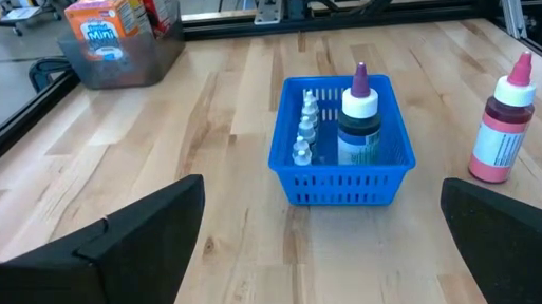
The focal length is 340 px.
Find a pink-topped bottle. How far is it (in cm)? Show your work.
Location: (509, 110)
Endpoints: (485, 181), (528, 52)
Size in pixels = sqrt((528 - 485)^2 + (181 - 52)^2) = 136 px
Physical size ≈ 11.8 cm
Distance = focal length * physical size / size in pixels = 340 * 11.8 / 136 = 29.5 cm
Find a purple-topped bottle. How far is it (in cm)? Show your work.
Location: (359, 121)
Endpoints: (339, 113), (377, 113)
Size in pixels = 377 - 339 = 38 px
Physical size ≈ 2.9 cm
Distance = focal length * physical size / size in pixels = 340 * 2.9 / 38 = 25.9 cm
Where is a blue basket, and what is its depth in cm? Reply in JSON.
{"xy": [322, 184], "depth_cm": 27.9}
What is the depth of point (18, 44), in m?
3.369
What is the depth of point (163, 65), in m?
0.539
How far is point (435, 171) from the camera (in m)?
0.329
